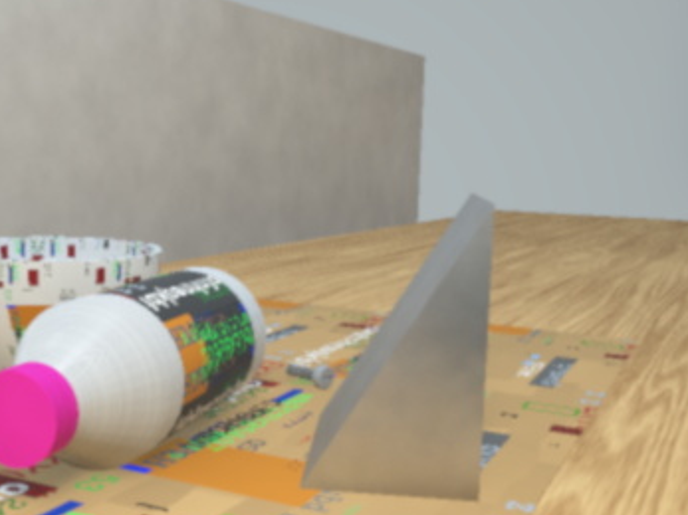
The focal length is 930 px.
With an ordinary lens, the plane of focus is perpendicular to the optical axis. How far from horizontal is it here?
84 degrees

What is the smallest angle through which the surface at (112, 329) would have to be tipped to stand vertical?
48 degrees

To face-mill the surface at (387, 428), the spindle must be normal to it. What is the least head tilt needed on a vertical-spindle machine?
90 degrees

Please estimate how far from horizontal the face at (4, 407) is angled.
90 degrees

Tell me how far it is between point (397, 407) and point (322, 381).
135 mm

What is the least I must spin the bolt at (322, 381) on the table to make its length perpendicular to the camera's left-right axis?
52 degrees

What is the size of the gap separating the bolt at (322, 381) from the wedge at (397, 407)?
40 mm

